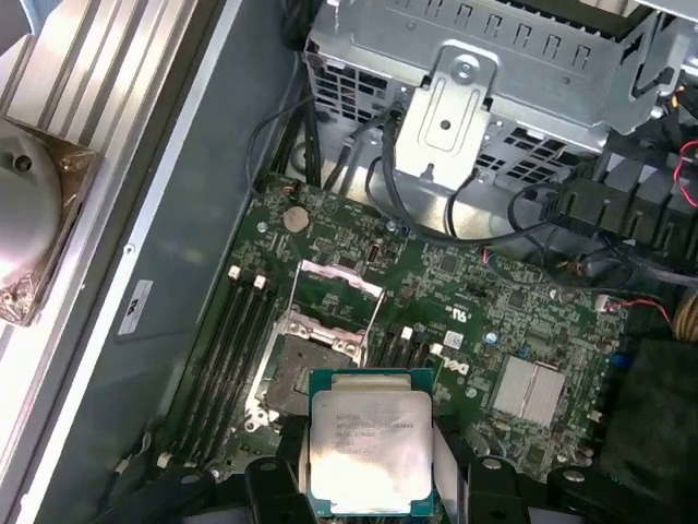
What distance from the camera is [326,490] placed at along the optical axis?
0.15 metres

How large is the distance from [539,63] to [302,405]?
0.28 meters

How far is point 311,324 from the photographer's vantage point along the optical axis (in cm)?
32.4

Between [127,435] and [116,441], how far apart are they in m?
0.01

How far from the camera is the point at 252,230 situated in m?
0.34

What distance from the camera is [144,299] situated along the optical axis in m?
0.23

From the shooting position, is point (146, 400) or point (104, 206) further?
point (104, 206)

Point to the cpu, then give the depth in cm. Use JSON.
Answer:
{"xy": [368, 447], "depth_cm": 15.2}

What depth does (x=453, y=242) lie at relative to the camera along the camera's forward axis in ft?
1.08

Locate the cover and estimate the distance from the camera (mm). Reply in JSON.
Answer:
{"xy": [340, 295], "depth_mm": 334}

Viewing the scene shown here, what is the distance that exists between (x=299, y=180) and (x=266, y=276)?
3.07 inches

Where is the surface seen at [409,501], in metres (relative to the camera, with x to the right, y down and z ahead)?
(0.022, 0.083, 0.152)

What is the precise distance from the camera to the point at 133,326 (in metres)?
0.23

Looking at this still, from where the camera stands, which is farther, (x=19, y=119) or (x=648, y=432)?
(x=19, y=119)

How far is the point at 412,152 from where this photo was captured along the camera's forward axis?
258 mm

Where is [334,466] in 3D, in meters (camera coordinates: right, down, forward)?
(-0.004, 0.070, 0.152)

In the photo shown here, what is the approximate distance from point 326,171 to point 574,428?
0.28 meters

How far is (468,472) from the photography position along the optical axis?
11.1 cm

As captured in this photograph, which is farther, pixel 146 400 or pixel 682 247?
pixel 146 400
